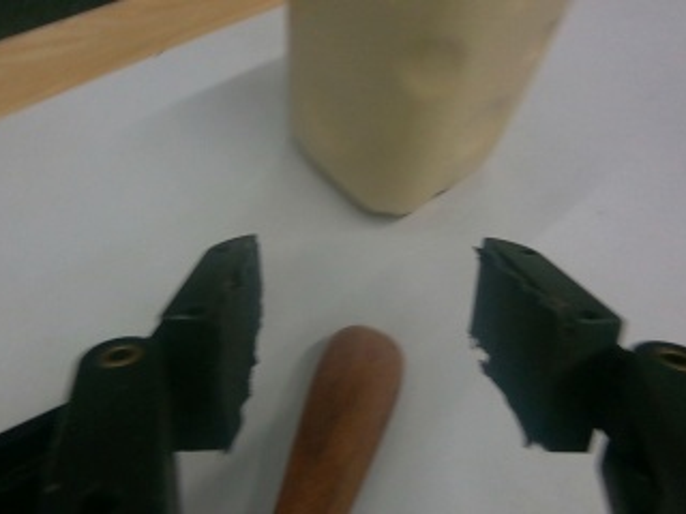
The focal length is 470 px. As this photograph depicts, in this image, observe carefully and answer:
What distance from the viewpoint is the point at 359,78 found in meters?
0.162

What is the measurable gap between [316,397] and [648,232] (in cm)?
18.3

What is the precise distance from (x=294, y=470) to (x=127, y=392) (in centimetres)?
9.5

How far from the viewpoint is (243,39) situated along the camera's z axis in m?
0.279

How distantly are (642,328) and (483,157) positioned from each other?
10.0cm

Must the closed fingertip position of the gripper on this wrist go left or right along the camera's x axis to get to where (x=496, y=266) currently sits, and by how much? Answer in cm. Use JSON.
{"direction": "right", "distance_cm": 2.5}

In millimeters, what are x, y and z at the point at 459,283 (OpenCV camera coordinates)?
(50, 12, 202)

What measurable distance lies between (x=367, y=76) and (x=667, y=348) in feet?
0.399

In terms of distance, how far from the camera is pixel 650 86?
0.291 m

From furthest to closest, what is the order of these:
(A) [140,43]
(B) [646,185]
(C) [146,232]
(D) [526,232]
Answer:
(A) [140,43]
(B) [646,185]
(D) [526,232]
(C) [146,232]

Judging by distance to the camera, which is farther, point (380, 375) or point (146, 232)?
point (146, 232)

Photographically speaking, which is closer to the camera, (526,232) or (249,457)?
(249,457)

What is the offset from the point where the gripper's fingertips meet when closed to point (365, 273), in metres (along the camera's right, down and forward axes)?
(0.004, 0.005, 0.089)

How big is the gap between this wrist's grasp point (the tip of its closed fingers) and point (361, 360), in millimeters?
59

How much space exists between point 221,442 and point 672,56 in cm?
36.9

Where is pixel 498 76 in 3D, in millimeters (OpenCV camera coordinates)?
(54, -63, 164)

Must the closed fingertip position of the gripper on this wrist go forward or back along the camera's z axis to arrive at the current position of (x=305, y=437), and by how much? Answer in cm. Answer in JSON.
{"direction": "forward", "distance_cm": 3.4}

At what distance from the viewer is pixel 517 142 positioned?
0.831 ft

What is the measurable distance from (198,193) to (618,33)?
301 millimetres

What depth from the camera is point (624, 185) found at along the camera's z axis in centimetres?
24.4

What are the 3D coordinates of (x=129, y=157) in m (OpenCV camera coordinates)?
(-0.104, -0.048, 0.222)

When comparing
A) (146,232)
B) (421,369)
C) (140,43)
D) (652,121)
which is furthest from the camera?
(140,43)

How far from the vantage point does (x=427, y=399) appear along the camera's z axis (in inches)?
6.86

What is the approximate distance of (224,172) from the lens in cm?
22.3

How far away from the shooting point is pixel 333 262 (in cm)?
20.2

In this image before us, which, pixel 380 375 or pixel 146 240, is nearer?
pixel 380 375

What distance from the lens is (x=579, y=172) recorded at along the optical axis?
0.246 metres
